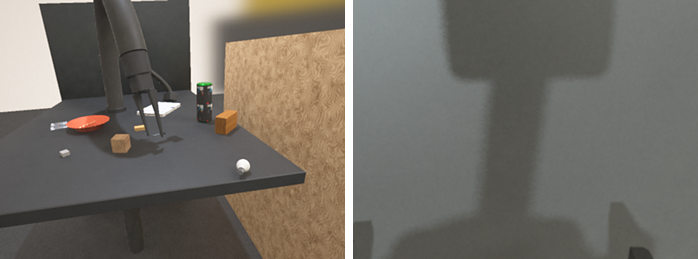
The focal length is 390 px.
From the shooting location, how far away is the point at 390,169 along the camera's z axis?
108mm

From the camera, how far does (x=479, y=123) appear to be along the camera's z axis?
110 mm

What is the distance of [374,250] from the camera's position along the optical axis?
0.12 metres

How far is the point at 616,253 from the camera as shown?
13.6 centimetres

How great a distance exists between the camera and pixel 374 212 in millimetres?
112
